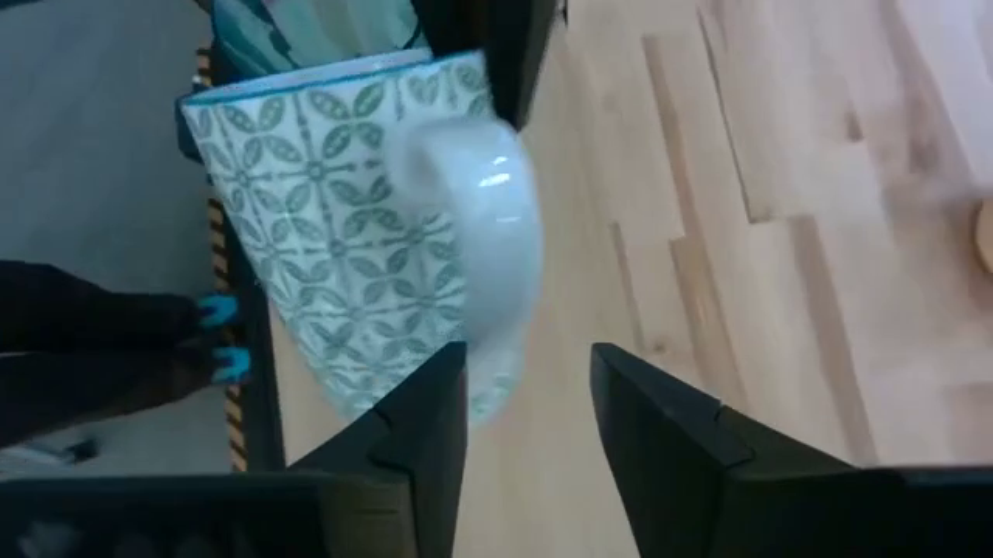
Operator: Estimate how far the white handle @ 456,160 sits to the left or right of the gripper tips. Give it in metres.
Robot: left 0.018 m
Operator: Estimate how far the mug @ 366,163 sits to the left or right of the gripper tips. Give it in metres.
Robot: left 0.039 m
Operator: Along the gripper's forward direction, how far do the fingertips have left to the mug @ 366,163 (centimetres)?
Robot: ~2.0 cm
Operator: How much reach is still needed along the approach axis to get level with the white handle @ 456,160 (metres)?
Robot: ~0.005 m
